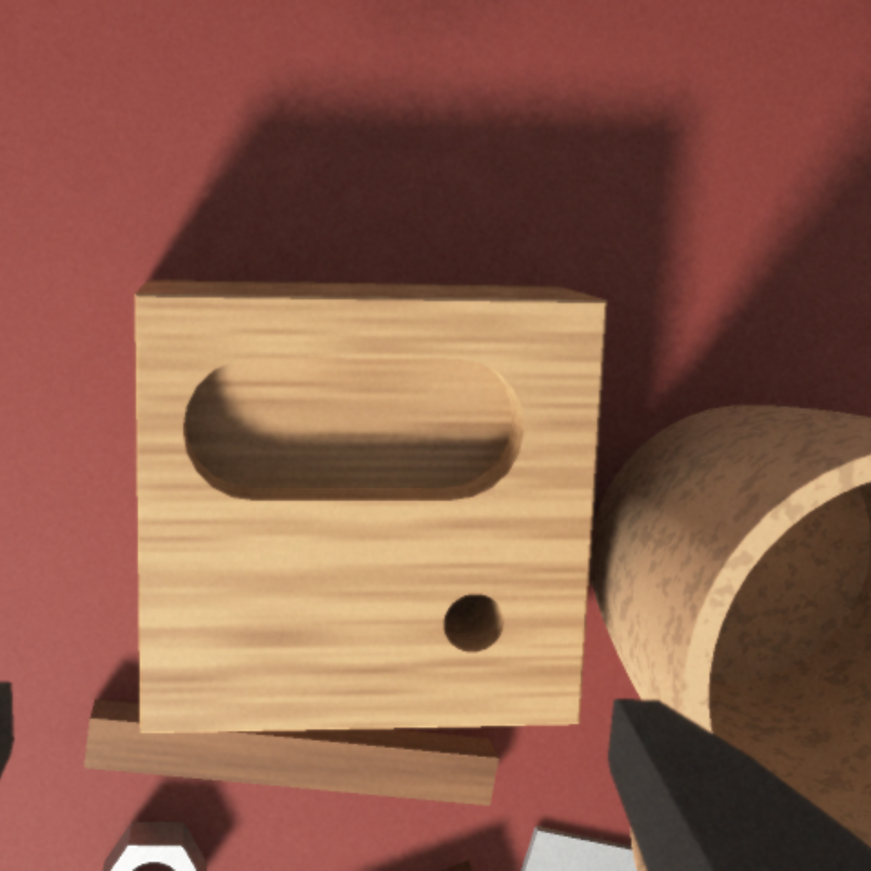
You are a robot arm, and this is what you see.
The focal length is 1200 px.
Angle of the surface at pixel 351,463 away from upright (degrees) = 90
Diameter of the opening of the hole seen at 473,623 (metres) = 0.01
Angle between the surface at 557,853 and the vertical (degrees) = 90
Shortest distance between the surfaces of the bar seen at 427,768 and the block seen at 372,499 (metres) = 0.01
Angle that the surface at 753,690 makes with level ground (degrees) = 81
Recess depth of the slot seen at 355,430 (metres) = 0.01
